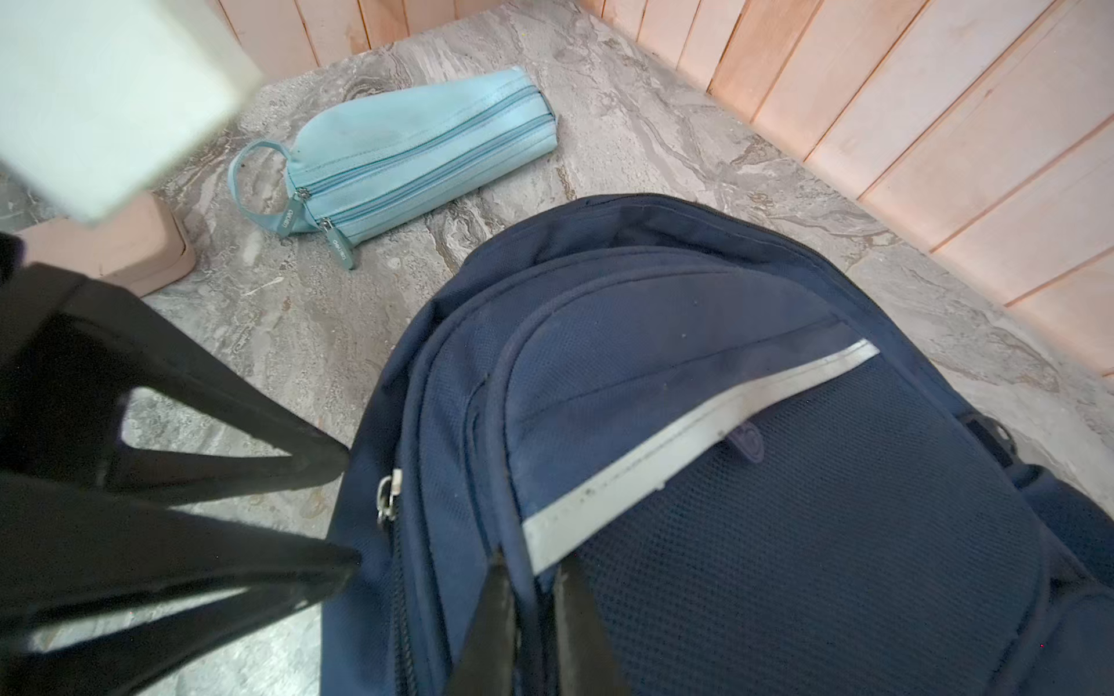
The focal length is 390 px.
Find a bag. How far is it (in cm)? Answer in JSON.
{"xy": [392, 153], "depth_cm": 30.1}
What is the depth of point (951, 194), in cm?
34.1
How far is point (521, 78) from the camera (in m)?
0.34
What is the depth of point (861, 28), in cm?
33.7
